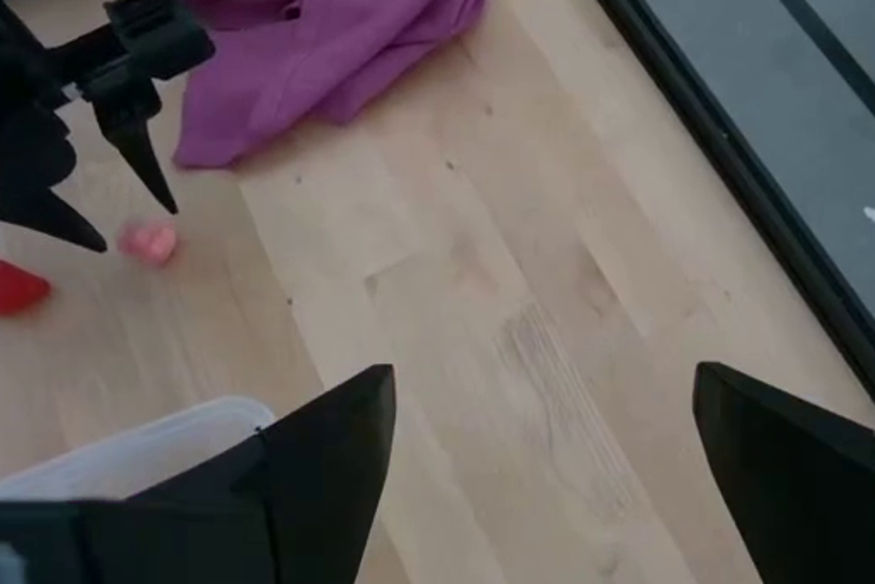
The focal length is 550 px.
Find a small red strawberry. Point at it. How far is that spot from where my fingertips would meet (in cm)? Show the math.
Where the fingertips would meet: pixel (543, 386), depth ≈ 10.9 cm
Small red strawberry: pixel (12, 289), depth ≈ 31.7 cm
Forward = object depth − fingertip depth = 31.7 − 10.9 = 20.8 cm
Right of the fingertips ≈ -28.6 cm
Down from the fingertips ≈ -2.0 cm
Straight-line distance = √(forward² + right² + down²) = √(20.8² + (-28.6)² + (-2.0)²) = 35.4 cm
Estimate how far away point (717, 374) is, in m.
0.097
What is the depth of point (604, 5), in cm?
42.9
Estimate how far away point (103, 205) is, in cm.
35.4
